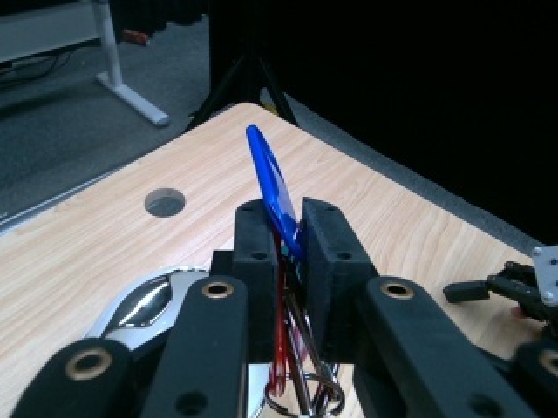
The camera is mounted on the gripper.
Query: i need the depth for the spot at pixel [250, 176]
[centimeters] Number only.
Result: 50.8
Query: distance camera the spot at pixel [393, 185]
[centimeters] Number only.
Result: 54.0
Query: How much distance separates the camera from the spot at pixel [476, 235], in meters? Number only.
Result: 0.497
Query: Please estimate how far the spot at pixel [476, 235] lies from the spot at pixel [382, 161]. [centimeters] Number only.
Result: 108.0
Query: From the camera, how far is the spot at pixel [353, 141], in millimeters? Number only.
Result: 1618
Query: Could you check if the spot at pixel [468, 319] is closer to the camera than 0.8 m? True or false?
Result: True
